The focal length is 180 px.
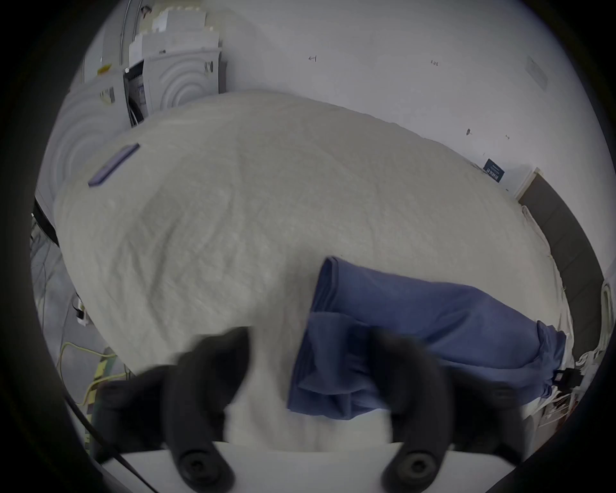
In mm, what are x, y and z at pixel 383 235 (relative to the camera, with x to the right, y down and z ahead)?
(94, -15, 215)

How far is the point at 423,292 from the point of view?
0.550 ft

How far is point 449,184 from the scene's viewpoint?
1.212 ft

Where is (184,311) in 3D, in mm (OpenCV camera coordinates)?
(-108, 56, 128)

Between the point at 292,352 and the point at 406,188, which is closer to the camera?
the point at 292,352

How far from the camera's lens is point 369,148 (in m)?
0.38

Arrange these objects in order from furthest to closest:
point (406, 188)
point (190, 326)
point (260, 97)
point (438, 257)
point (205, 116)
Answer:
point (260, 97) → point (205, 116) → point (406, 188) → point (438, 257) → point (190, 326)

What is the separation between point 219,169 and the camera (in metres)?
0.24

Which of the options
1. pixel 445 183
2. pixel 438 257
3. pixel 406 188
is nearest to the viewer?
pixel 438 257

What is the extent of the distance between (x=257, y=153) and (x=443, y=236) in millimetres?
342

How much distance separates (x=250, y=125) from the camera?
363 millimetres

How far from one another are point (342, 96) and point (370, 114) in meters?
0.19

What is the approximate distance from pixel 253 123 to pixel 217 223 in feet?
1.15

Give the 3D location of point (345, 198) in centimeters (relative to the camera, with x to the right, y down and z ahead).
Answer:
(5.1, -6.8, 24.3)

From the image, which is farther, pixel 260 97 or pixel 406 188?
pixel 260 97

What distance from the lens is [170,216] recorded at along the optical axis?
182 millimetres

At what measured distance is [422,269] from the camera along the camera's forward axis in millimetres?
196

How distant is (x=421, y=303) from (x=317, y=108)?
757 mm

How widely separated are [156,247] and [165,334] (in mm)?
97

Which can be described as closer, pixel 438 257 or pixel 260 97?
pixel 438 257

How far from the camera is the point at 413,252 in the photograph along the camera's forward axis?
0.21 meters

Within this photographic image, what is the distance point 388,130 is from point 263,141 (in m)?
0.56

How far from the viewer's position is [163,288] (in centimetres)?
13.4
